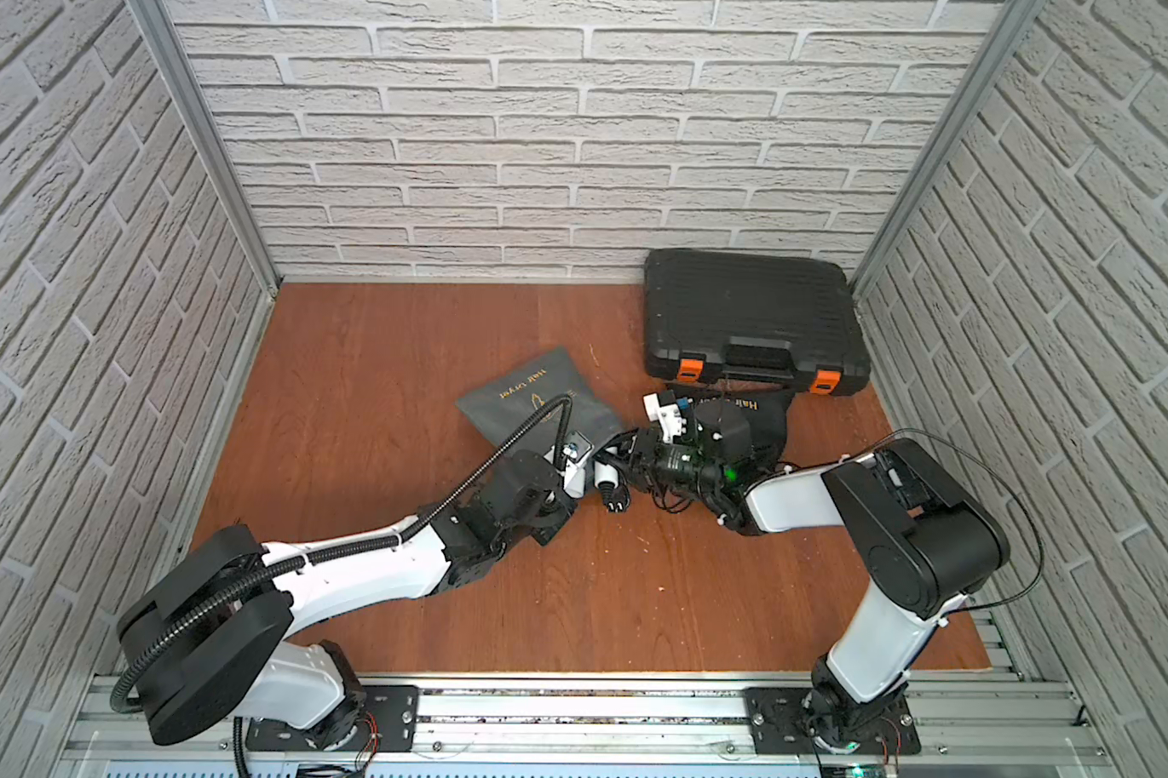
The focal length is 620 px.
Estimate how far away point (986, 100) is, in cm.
93.2
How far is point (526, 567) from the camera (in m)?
0.873
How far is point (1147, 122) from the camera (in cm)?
67.7
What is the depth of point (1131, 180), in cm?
69.5
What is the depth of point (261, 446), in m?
0.997
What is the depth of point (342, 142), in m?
1.036
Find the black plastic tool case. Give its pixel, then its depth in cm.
(806, 324), 106.9 cm
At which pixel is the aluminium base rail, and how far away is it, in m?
(549, 746), 0.748 m
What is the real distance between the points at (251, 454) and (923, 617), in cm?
91.1
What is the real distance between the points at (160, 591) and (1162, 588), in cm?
97.7
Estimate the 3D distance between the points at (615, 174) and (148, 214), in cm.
72.8
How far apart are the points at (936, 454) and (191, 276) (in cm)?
126.2
